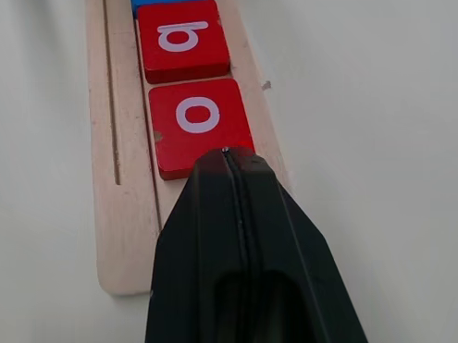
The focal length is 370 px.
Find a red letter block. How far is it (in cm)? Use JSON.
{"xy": [198, 116], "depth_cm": 12.2}
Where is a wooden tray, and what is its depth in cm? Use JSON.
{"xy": [134, 201], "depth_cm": 11.7}
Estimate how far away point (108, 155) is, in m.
0.124
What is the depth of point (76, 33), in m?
0.152
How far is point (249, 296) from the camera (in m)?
0.060
